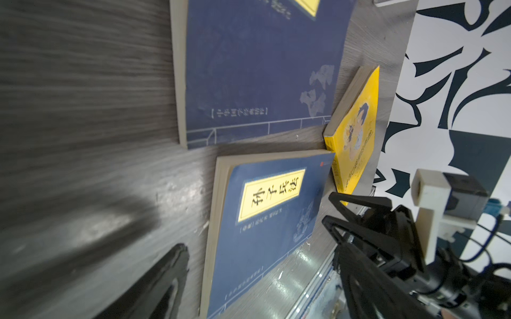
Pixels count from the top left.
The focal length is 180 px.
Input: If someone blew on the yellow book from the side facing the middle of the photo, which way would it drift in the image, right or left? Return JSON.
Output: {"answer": "right"}
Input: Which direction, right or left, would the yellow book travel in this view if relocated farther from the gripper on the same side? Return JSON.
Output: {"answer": "right"}
